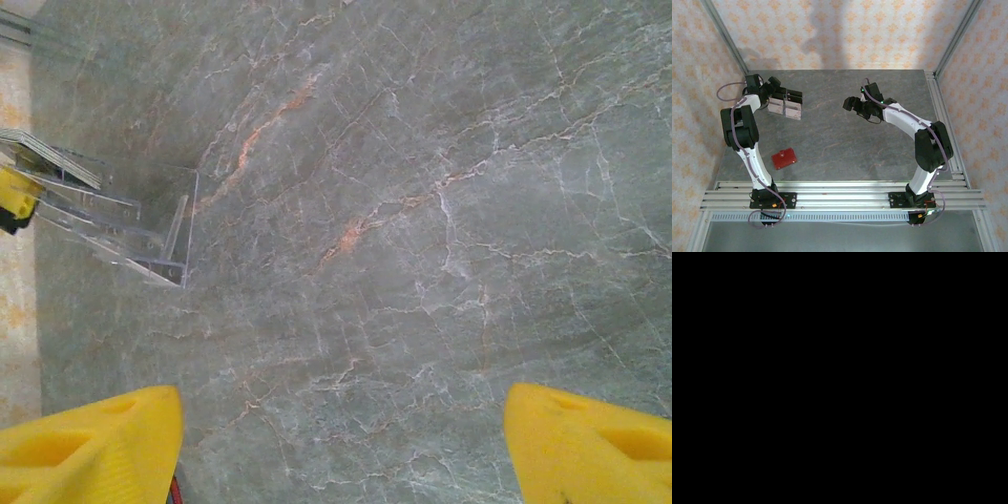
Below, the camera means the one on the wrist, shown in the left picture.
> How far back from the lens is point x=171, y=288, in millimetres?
362 millimetres
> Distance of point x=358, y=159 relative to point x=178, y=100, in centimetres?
20.4 centimetres
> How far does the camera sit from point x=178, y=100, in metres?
0.352 metres
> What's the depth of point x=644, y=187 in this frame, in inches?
6.2 inches
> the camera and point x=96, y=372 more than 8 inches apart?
yes
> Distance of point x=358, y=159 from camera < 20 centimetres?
no
